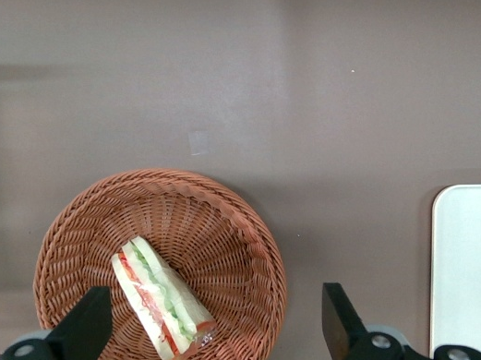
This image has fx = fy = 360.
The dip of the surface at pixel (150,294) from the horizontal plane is 45 deg.
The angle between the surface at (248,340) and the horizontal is 59 deg.
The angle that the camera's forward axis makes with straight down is 7 deg.
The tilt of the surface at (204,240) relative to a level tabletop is 2 deg.
